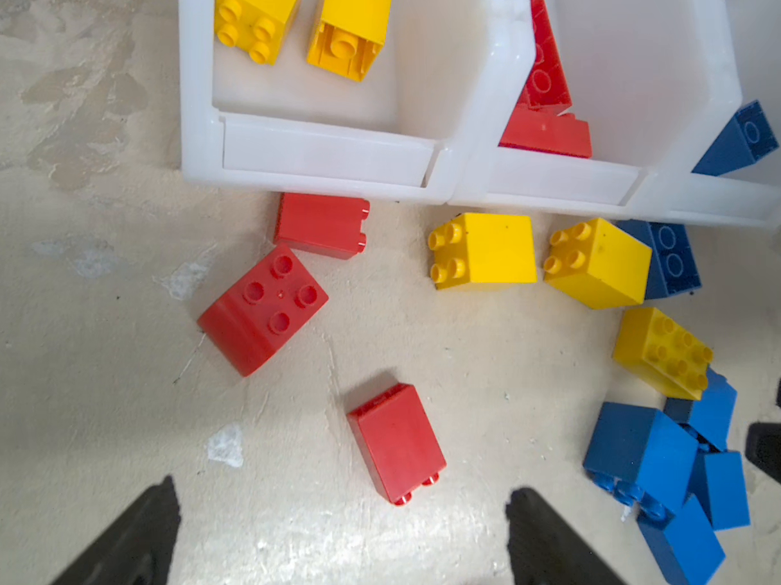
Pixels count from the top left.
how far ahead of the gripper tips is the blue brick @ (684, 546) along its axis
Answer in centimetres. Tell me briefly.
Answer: Still 8.0 centimeters.
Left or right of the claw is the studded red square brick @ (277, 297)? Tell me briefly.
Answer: left
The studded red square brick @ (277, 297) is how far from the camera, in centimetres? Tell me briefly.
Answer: 18.2 centimeters.
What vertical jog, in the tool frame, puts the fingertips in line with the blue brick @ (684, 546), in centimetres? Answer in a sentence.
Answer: Go 13.9 centimeters down.
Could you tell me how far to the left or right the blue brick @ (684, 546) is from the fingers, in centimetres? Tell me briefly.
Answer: Estimate: 17.9 centimeters to the right.
